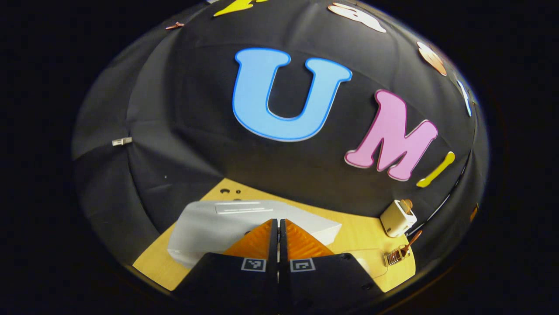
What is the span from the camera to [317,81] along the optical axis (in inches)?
12.28

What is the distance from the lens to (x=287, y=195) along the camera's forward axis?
61.0cm

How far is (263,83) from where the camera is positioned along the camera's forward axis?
336mm

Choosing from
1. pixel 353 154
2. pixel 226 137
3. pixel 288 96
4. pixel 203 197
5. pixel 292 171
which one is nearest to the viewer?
pixel 288 96

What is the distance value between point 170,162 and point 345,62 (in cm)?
82.8

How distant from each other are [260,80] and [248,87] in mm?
44

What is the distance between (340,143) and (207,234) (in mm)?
425

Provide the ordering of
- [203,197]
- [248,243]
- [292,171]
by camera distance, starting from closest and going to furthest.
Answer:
[248,243] → [292,171] → [203,197]

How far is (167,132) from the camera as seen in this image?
0.471 metres

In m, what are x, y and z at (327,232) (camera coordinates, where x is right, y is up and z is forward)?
(0.063, -0.106, 0.153)

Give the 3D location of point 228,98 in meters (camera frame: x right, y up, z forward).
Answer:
(-0.160, 0.219, 0.376)

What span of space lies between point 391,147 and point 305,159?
0.318 m

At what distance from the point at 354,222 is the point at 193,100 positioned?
937mm

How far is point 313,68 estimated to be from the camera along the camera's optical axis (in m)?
0.291

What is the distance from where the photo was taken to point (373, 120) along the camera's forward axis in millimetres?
339

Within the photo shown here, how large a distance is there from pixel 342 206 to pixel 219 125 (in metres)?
0.665

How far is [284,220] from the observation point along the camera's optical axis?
141 mm

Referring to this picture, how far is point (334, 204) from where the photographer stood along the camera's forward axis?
0.596 metres

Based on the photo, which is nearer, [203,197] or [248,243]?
[248,243]

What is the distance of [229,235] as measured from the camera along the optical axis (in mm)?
130

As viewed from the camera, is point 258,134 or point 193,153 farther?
point 193,153

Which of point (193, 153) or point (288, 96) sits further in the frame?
point (193, 153)

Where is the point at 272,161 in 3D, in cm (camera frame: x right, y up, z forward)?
(-2.5, -0.3, 50.0)
